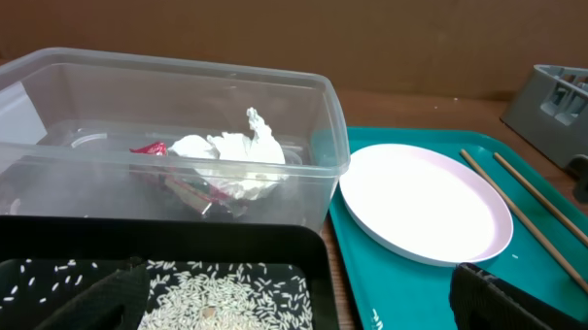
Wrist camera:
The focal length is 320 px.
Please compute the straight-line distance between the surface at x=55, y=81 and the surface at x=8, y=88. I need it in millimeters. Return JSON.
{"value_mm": 55}

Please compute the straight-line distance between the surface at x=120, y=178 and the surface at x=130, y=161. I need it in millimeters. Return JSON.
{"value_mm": 26}

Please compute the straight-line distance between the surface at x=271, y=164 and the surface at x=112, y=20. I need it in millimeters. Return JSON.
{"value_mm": 489}

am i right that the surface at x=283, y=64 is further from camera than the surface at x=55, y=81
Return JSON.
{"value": true}

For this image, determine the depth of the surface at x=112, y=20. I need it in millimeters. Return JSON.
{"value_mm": 533}

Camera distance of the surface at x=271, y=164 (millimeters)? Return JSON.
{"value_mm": 222}

